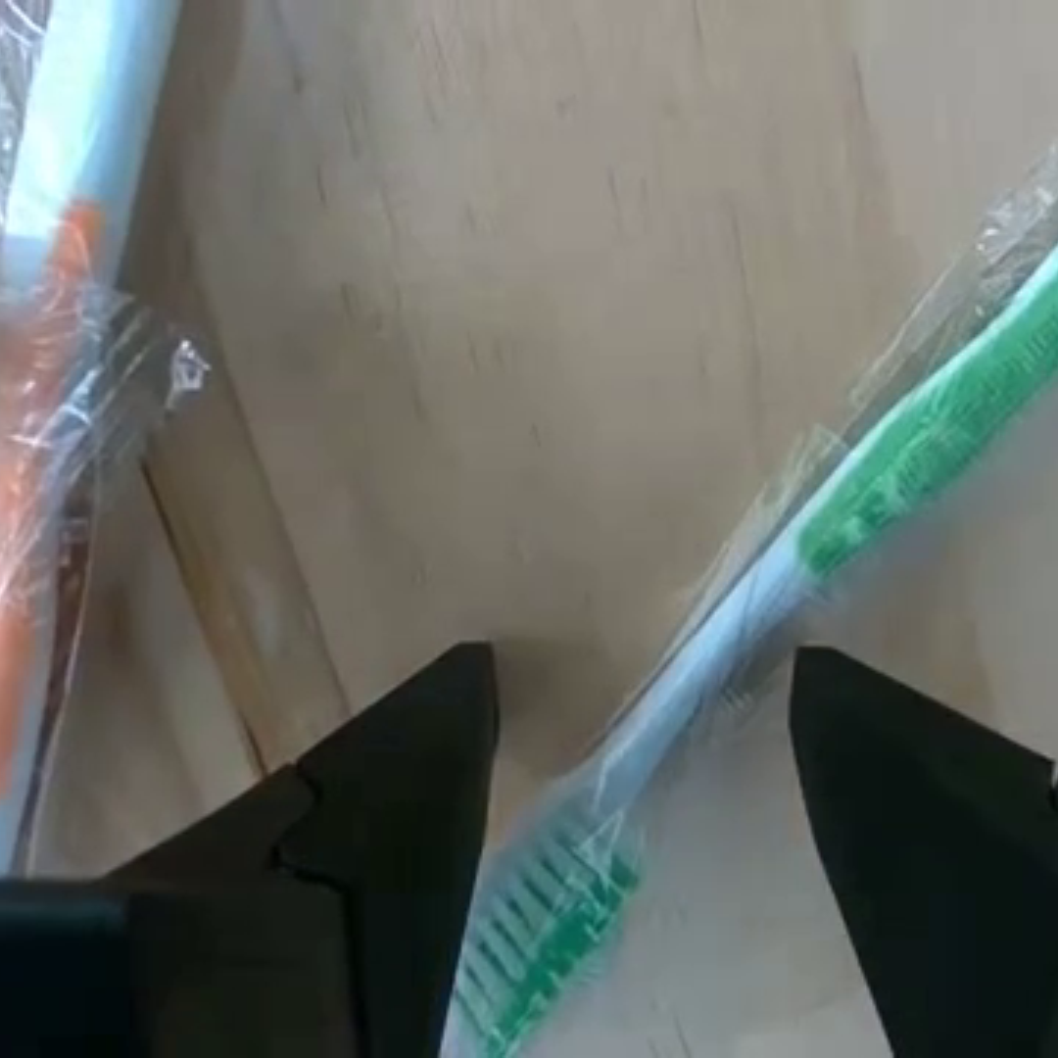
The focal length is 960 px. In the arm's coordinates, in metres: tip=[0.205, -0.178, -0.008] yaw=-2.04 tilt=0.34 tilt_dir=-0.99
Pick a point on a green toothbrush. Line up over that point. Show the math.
Green toothbrush: at (562, 877)
Where the gripper would land: (646, 704)
Error right in the image ≈ -0.010 m
Error up in the image ≈ -0.017 m
Image right, in the arm's axes = (cos(yaw), sin(yaw)) = (cos(-2.04), sin(-2.04)) = (-0.452, -0.892)
Image up, in the arm's axes = (-sin(yaw), cos(yaw)) = (0.892, -0.452)
Move = error right × image right + error up × image up = -0.010 × (-0.452, -0.892) + (-0.017) × (0.892, -0.452) = (-0.011, 0.017) m
Goal = tip + move = (0.205, -0.178) + (-0.011, 0.017) = (0.194, -0.161) m
Length of the move = √((-0.011)² + 0.017²) = 0.02025 m
Lined up to begin with (within 0.02 m)? 0.02025 ≥ 0.02, so no
